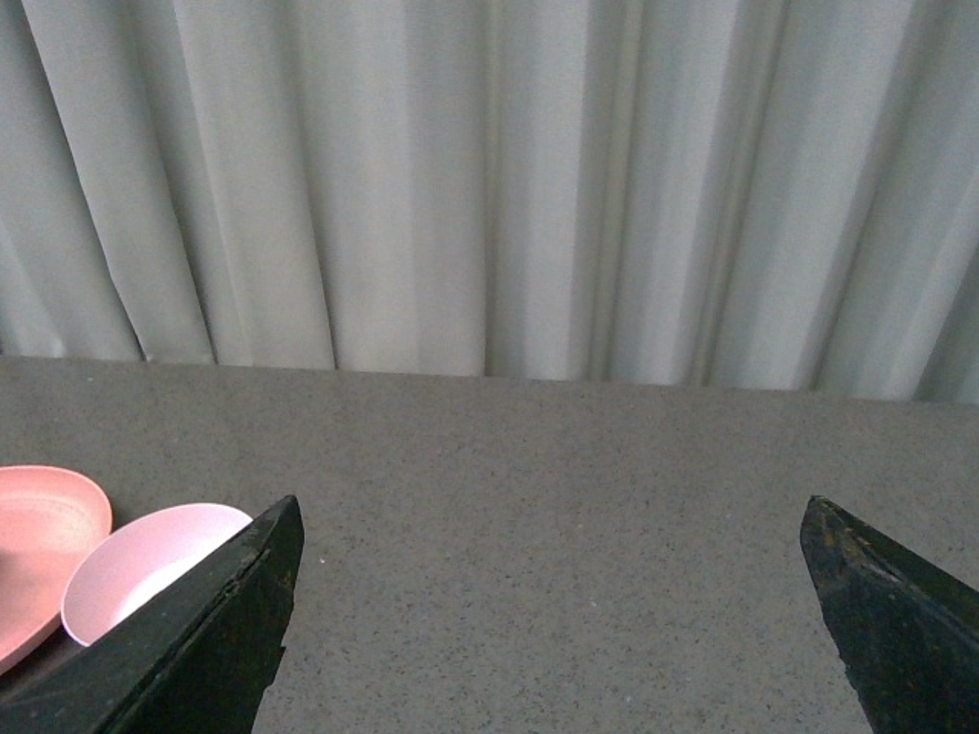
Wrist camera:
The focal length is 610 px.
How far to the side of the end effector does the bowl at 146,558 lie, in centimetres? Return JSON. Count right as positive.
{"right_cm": -25.5}
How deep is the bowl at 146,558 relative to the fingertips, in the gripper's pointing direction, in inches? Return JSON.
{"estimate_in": 9.1}
